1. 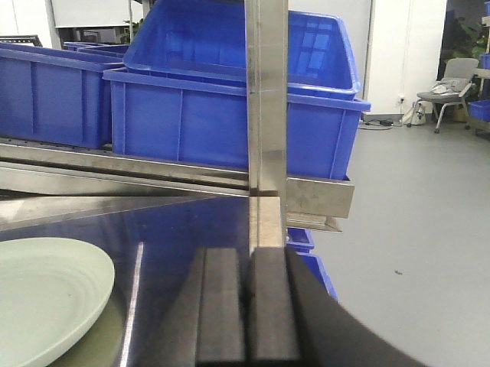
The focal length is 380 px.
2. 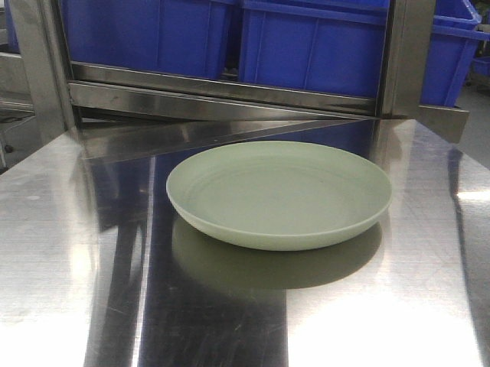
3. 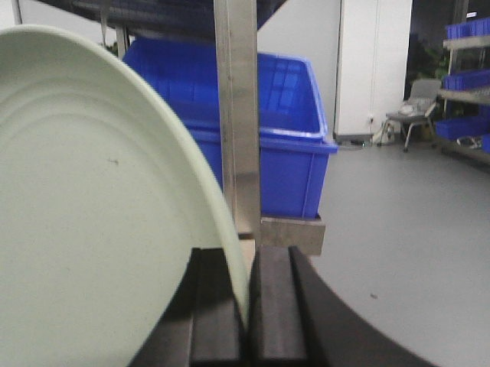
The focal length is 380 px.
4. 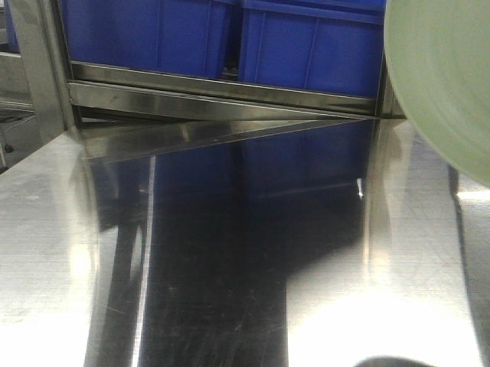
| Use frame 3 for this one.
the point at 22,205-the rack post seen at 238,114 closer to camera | The point at 22,205 |
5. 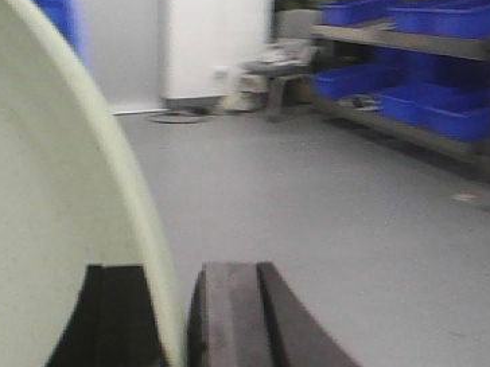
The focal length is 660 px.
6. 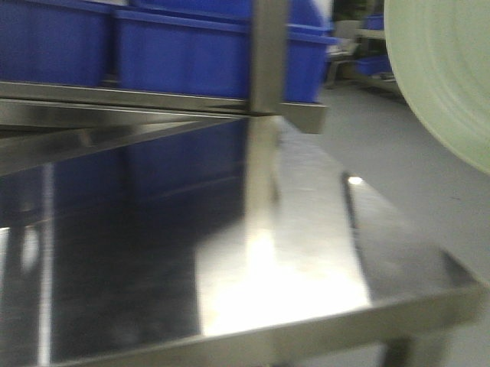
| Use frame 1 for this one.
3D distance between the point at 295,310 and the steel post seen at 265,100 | 537 millimetres |
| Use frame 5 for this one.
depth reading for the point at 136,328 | 96 millimetres |
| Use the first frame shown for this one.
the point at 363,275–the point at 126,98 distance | 1464 millimetres |
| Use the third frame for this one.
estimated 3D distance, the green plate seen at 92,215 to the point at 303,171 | 584 millimetres |
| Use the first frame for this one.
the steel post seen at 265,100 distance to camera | 603 millimetres |
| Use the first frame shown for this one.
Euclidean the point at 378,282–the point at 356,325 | 1804 millimetres |
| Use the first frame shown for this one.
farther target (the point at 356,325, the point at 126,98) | The point at 126,98 |
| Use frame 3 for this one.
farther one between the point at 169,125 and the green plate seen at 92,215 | The green plate seen at 92,215 |
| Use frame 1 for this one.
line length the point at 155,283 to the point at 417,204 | 2417 millimetres |
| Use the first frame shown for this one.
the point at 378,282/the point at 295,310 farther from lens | The point at 378,282 |
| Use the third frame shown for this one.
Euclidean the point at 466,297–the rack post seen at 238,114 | 1625 millimetres |
